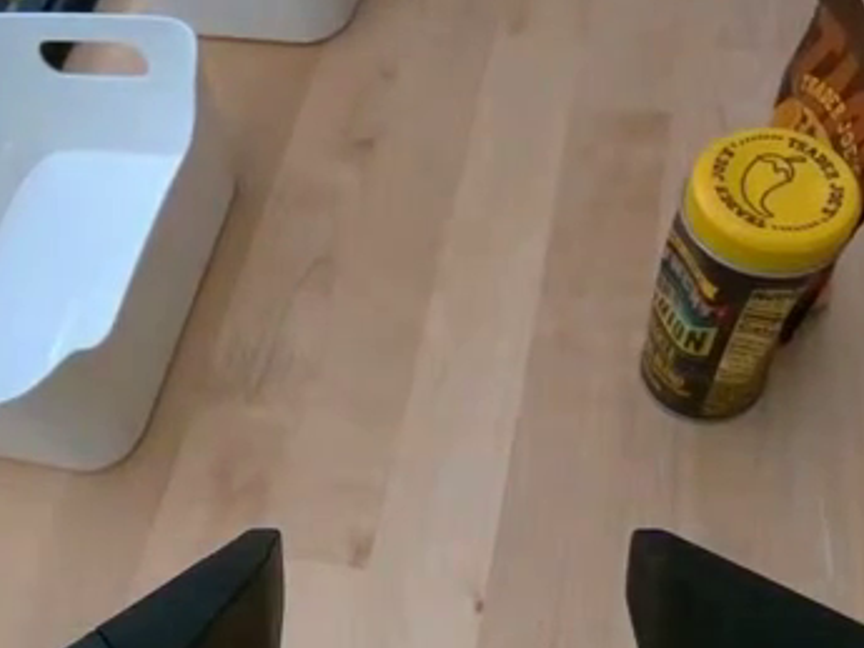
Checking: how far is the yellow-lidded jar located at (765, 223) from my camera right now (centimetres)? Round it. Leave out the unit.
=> 23
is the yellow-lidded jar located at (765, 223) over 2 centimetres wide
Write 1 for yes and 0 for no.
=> 1
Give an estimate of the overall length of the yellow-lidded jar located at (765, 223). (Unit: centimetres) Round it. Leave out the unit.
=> 11
